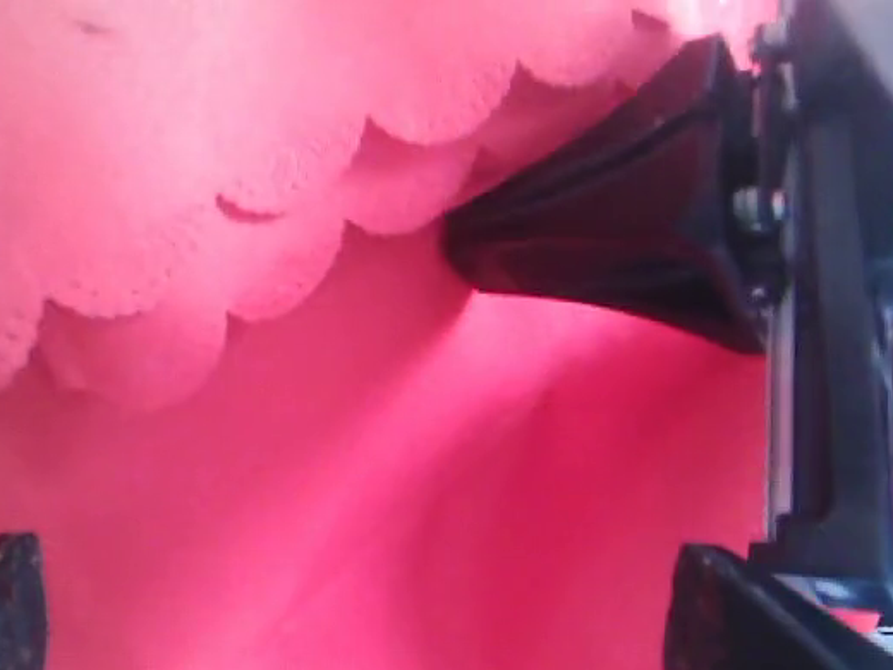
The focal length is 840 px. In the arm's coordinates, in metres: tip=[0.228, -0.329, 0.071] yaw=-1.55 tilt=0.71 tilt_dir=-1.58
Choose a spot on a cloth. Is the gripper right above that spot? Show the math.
Cloth: at (330, 517)
Where the gripper would land: (129, 430)
Offset right in the picture ≈ 0.048 m
Offset up in the picture ≈ -0.037 m
Picture right, in the arm's axes = (cos(yaw), sin(yaw)) = (cos(-1.55), sin(-1.55)) = (0.021, -1.000)
Picture up, in the arm's axes = (-sin(yaw), cos(yaw)) = (1.000, 0.021)
Move = offset right * picture right + offset up * picture up = 0.048 * (0.021, -1.000) + (-0.037) * (1.000, 0.021) = (-0.036, -0.049) m
Target = tip + move = (0.228, -0.329) + (-0.036, -0.049) = (0.192, -0.378) m
Length of the move = sqrt((-0.036)^2 + (-0.049)^2) = 0.061 m
Lined up (within 0.02 m)? 0.061 >= 0.02, so no
